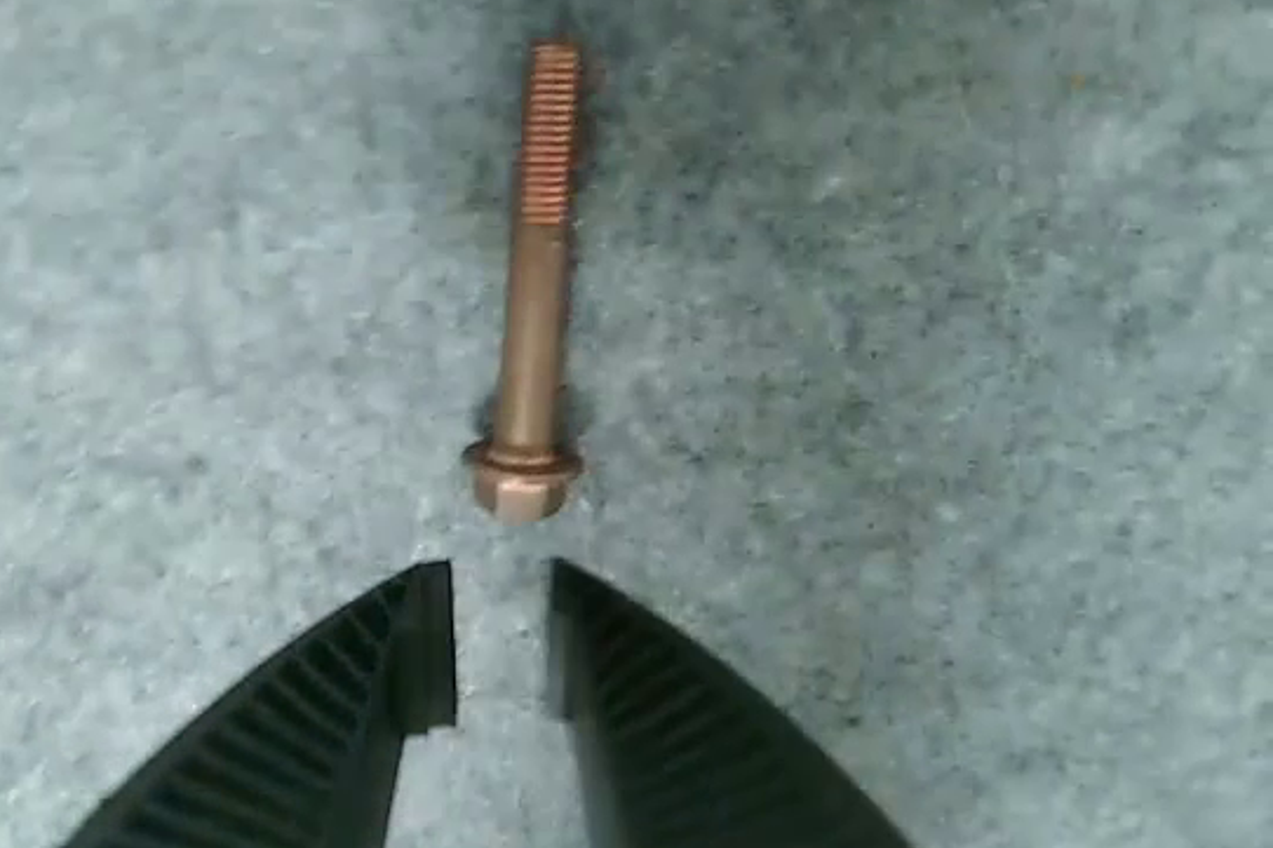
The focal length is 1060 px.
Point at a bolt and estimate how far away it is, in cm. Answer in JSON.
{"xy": [534, 297], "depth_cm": 16.9}
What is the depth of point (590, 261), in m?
0.177
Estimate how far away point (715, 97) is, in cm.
16.9
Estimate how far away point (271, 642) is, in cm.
20.0
